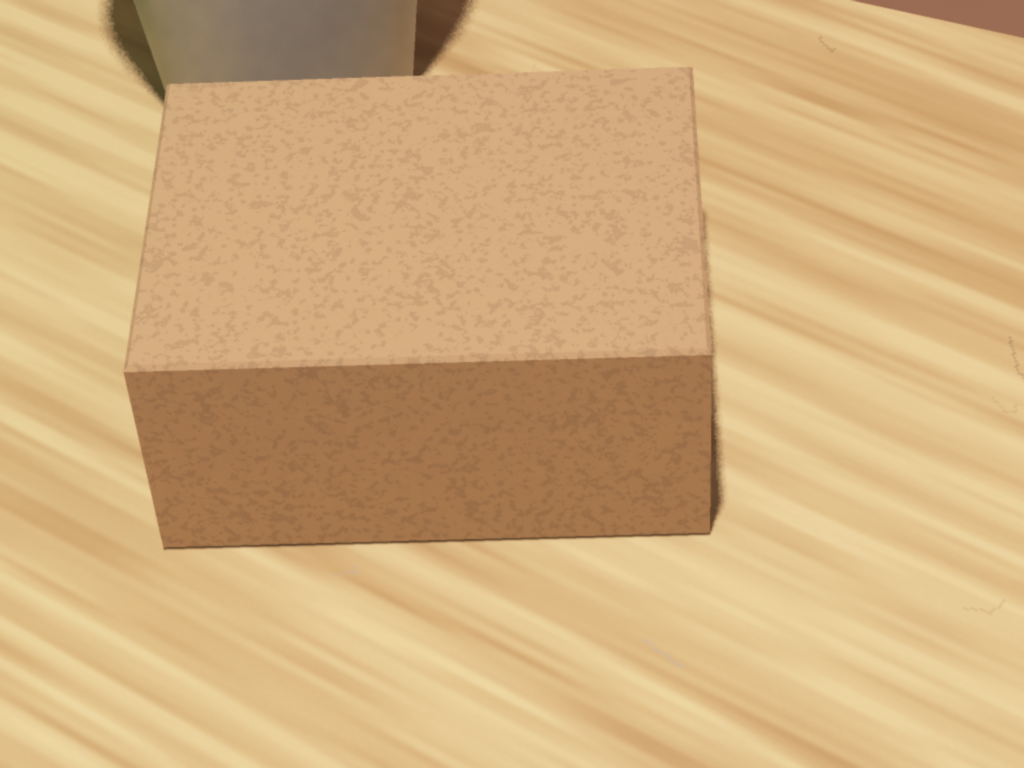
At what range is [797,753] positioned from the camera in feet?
1.39

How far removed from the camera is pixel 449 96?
0.47 meters

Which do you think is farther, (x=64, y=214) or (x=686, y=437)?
(x=64, y=214)

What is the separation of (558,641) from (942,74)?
0.548 ft

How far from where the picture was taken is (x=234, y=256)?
443 mm

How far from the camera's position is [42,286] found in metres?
0.51

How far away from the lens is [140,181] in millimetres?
528

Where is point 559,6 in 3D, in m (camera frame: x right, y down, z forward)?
(0.010, -0.082, 0.560)

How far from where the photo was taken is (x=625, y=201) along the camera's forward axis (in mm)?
448

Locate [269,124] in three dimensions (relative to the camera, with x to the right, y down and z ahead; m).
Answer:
(-0.044, -0.047, 0.466)

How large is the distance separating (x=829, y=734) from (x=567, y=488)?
0.06 metres

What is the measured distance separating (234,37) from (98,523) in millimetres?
102

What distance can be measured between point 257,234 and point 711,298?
0.10 m

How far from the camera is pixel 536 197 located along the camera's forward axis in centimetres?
44.9

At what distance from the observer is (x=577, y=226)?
1.456ft

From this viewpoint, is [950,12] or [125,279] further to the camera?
[950,12]

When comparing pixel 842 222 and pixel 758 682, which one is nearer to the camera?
pixel 758 682

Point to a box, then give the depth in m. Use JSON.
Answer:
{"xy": [425, 310], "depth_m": 0.431}
